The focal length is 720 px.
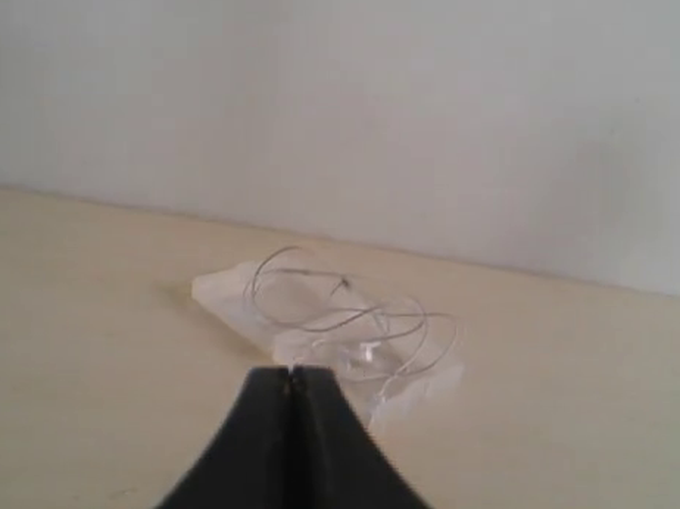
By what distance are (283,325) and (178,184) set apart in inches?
8.22

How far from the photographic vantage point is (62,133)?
0.65m

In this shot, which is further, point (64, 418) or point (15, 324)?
point (15, 324)

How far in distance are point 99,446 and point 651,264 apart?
0.60 m

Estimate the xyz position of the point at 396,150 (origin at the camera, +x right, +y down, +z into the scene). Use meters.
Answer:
(0.055, -0.101, 0.702)

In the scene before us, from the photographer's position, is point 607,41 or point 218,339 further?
point 607,41

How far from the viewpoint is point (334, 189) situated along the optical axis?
714mm

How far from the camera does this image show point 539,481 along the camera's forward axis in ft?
1.54

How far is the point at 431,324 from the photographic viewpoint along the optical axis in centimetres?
62.4

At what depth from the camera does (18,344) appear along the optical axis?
462 millimetres

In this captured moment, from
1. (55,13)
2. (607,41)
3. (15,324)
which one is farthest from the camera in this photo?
(607,41)

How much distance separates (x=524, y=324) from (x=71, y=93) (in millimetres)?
455

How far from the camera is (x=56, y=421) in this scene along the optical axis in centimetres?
41.0

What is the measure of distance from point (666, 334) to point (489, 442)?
1.012ft

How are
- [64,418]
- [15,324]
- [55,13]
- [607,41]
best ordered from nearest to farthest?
[64,418] < [15,324] < [55,13] < [607,41]

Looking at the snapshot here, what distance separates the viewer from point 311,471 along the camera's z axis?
0.09 metres

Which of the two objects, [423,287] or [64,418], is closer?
[64,418]

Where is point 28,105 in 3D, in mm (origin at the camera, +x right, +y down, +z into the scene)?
(-278, -133, 629)

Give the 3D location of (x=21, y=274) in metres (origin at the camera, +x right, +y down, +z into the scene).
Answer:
(-0.242, 0.015, 0.538)

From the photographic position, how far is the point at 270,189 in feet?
2.32

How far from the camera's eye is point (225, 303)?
573 millimetres

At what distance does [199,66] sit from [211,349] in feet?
0.88

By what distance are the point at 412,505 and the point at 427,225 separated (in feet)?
2.20
